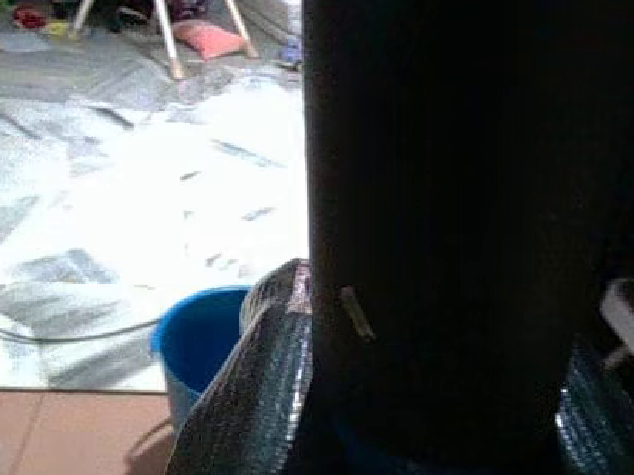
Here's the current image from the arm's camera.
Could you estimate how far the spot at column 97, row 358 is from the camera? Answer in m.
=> Relative to the camera, the spot at column 97, row 358 sits at a depth of 1.244 m.
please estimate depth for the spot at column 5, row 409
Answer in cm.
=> The depth of the spot at column 5, row 409 is 111.6 cm.
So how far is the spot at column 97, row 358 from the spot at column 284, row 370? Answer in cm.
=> From the spot at column 97, row 358 to the spot at column 284, row 370 it is 127.6 cm.
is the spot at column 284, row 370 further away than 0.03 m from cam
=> Yes
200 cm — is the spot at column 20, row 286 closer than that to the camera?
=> Yes
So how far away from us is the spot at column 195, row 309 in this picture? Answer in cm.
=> Measured from the camera, the spot at column 195, row 309 is 102.3 cm away.
